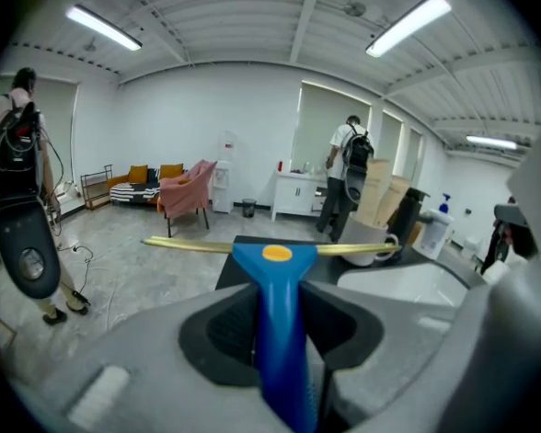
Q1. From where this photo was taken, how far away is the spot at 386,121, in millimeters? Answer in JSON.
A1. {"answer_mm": 2134}

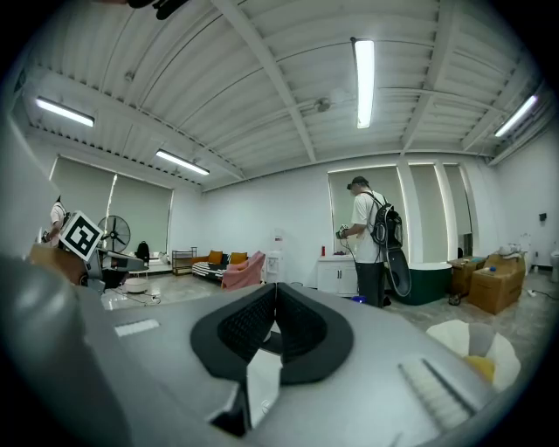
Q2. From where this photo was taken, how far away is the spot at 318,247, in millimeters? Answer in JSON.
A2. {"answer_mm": 2525}

